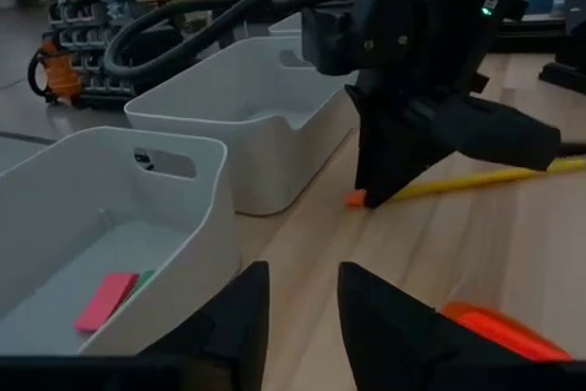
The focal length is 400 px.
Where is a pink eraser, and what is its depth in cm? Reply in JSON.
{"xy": [106, 296], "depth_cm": 24.4}
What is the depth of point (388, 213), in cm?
28.7
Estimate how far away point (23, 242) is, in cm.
25.7
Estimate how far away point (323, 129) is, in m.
0.324
